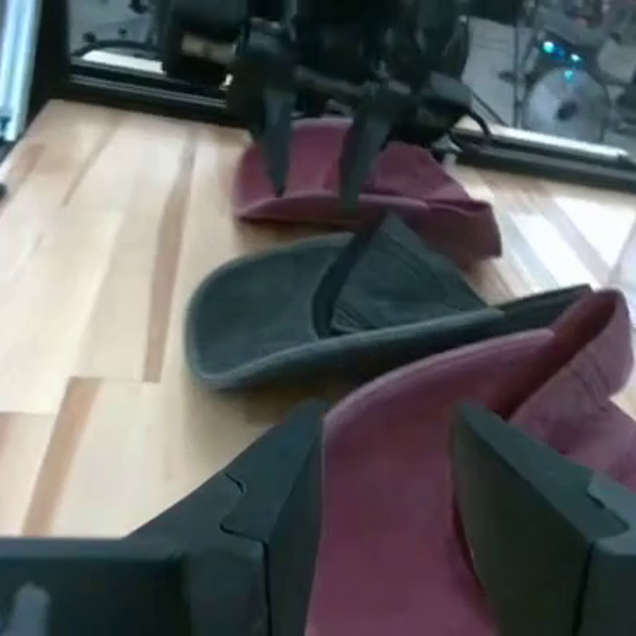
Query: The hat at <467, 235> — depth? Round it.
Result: approximately 41 centimetres
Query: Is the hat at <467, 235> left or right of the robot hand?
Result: right
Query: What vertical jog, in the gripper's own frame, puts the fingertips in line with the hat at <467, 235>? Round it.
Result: 3 centimetres down
